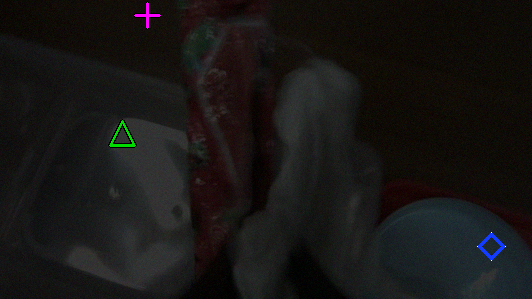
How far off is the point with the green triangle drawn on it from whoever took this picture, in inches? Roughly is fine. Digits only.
12

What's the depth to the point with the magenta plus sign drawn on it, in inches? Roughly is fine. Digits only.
13

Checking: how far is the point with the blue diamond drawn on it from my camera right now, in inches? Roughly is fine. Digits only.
11

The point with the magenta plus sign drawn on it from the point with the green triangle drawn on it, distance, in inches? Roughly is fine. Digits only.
6

